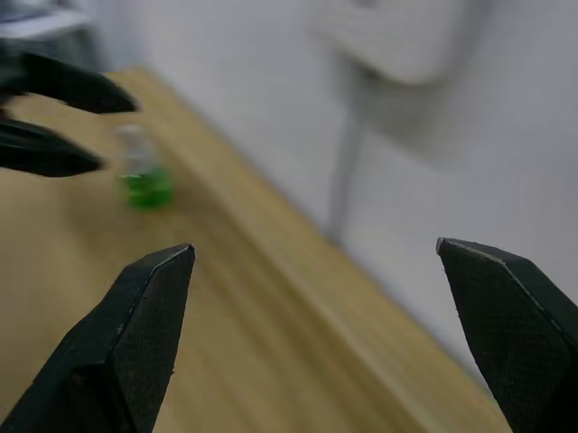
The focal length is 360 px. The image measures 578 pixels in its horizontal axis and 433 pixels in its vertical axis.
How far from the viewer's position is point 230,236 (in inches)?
13.84

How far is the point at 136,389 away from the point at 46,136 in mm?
202

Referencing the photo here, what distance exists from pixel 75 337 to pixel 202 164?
1.259ft

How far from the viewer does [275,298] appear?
1.006ft

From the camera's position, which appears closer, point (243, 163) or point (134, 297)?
point (134, 297)

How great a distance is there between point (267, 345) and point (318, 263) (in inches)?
3.77

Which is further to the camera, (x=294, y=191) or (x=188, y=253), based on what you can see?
(x=294, y=191)

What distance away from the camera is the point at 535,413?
63 mm

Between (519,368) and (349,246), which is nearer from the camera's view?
(519,368)

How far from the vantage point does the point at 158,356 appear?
7.5 cm

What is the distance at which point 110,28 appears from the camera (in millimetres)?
749

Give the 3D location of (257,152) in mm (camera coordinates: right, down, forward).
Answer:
(-40, -78, 442)

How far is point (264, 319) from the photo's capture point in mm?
291

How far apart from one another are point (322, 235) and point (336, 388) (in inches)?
5.99

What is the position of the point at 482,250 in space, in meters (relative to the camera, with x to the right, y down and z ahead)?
(0.048, 0.009, 0.088)

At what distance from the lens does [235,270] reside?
1.058 ft

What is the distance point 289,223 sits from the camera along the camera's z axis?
0.375 meters
